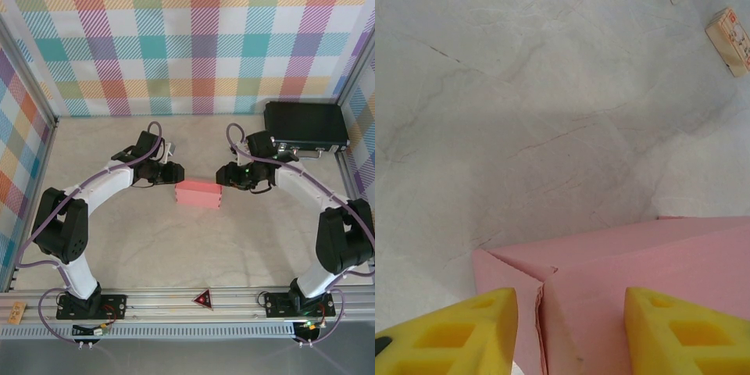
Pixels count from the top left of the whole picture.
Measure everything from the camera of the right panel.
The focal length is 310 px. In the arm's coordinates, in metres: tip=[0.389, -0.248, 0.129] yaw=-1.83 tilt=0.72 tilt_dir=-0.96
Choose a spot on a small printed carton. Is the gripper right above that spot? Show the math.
Small printed carton: pixel (732, 40)
Going straight down, the gripper lands at: (570, 304)
Offset right in the picture ≈ 0.225 m
Offset up in the picture ≈ 0.187 m
Picture right, in the arm's axes = (cos(yaw), sin(yaw)) = (cos(-1.83), sin(-1.83)) = (-0.256, -0.967)
Picture up, in the arm's axes = (-sin(yaw), cos(yaw)) = (0.967, -0.256)
Move = offset right * picture right + offset up * picture up = 0.225 * (-0.256, -0.967) + 0.187 * (0.967, -0.256) = (0.123, -0.265) m
New position = tip + move = (0.389, -0.248) + (0.123, -0.265) = (0.512, -0.513) m
Distance to move = sqrt(0.123^2 + (-0.265)^2) = 0.292 m
Lined up (within 0.02 m)? 0.292 >= 0.02, so no
